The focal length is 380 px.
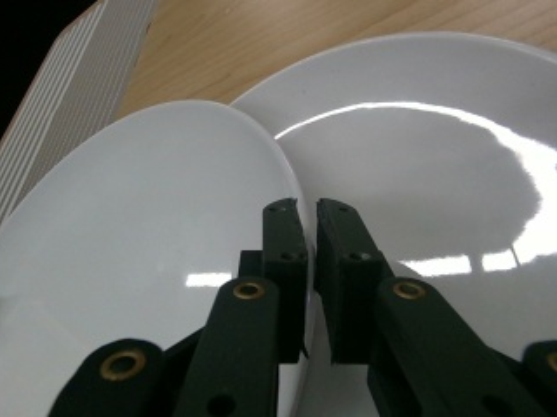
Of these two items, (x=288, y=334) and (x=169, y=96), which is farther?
(x=169, y=96)

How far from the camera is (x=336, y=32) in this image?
19.8 centimetres

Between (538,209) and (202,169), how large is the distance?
13.0 centimetres

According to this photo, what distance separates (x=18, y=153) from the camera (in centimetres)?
46.7

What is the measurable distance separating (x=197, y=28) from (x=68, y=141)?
0.176m

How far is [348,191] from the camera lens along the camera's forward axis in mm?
148

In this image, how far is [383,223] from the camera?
13.4 cm

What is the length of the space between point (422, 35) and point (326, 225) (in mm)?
101

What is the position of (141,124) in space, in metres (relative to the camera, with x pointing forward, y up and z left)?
(0.190, 0.043, 0.069)

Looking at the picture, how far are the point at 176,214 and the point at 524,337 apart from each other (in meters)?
0.147

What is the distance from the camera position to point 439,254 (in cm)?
11.9

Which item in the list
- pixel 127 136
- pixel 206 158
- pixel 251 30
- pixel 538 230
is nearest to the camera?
pixel 538 230

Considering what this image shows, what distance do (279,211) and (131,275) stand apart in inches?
4.99

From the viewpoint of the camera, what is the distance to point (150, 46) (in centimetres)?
35.4

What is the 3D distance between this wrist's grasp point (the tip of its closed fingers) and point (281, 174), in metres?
0.020

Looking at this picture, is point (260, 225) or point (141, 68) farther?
point (141, 68)

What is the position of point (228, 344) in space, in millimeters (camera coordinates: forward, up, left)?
(56, -20, 7)

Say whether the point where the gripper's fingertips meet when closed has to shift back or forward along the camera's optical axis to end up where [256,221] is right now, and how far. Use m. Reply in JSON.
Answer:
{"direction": "forward", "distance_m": 0.041}

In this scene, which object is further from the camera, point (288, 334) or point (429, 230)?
point (429, 230)

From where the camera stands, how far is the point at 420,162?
135mm

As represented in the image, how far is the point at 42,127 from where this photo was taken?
45.1cm

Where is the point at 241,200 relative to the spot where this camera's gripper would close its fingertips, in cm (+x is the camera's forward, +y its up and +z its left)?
(4.9, 1.0, 2.4)

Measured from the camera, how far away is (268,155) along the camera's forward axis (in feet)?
0.430

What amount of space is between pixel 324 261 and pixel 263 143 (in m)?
0.060

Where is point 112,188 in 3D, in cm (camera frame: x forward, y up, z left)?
(20.3, 1.1, 9.0)

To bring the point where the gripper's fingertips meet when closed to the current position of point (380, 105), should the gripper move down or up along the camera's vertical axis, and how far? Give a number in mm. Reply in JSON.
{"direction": "up", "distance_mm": 49}

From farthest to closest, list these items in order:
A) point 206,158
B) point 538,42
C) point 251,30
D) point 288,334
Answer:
point 251,30
point 206,158
point 538,42
point 288,334
